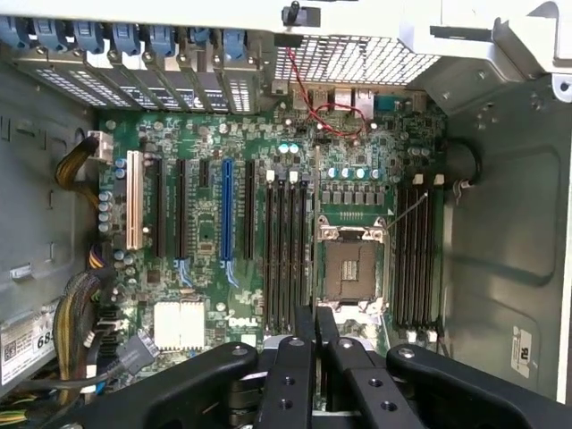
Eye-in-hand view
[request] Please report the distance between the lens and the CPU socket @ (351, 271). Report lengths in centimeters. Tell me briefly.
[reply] 34.1 cm or so.
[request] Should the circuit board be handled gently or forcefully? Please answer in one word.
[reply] Gently
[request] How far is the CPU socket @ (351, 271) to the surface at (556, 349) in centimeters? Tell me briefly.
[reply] About 16.4 cm.
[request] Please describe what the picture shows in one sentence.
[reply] The picture shows a black robotic gripper in front of the interior of an open desktop computer, with a green motherboard, expansion slots, memory slots and bundled cables visible.
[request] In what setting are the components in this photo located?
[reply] Inside an open computer case.
